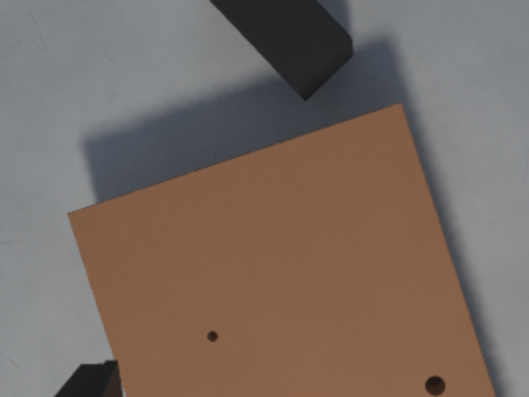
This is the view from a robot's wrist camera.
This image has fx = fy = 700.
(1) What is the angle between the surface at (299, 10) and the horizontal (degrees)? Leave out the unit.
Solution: 0
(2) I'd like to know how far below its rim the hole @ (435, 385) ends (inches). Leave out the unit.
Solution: 0.5
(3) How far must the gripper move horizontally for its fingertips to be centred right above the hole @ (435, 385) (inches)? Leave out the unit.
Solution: 2.1
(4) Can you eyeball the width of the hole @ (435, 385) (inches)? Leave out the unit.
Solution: 0.3
